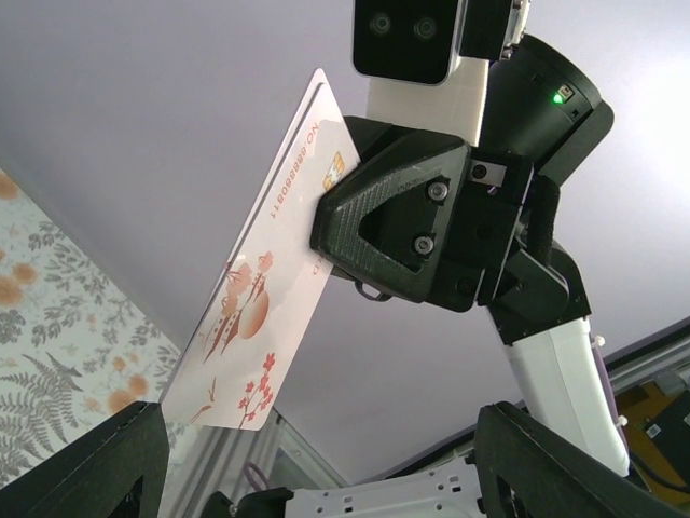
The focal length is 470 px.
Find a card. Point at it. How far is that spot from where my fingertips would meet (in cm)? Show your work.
Where the fingertips would meet: at (323, 426), depth ≈ 9.5 cm
Card: at (244, 344), depth ≈ 11.5 cm
Forward = object depth - fingertip depth = 11.5 - 9.5 = 2.0 cm
Right of the fingertips ≈ -1.9 cm
Down from the fingertips ≈ -1.3 cm
Straight-line distance = √(forward² + right² + down²) = √(2.0² + (-1.9)² + (-1.3)²) = 3.0 cm
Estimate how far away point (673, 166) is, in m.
0.578
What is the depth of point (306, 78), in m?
0.617
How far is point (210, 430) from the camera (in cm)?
67.3
